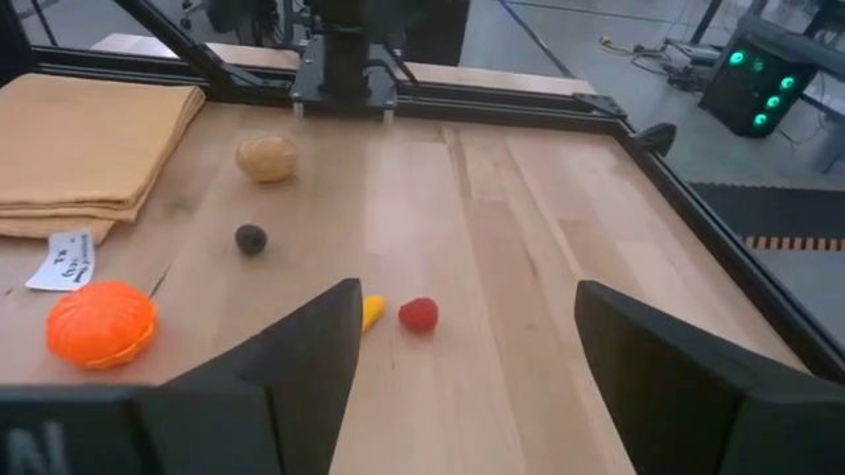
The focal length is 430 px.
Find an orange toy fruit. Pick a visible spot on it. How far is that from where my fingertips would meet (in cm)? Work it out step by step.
Where the fingertips would meet: at (462, 306), depth: about 10.9 cm
Orange toy fruit: at (101, 318), depth: about 23.8 cm
Ahead = object depth - fingertip depth = 23.8 - 10.9 = 12.9 cm
Right of the fingertips: about -19.2 cm
Down from the fingertips: about 3.0 cm
Straight-line distance = sqrt(ahead^2 + right^2 + down^2) = sqrt(12.9^2 + (-19.2)^2 + 3.0^2) = 23.3 cm
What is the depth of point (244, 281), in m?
0.312
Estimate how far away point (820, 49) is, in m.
2.515
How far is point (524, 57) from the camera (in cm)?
318.6
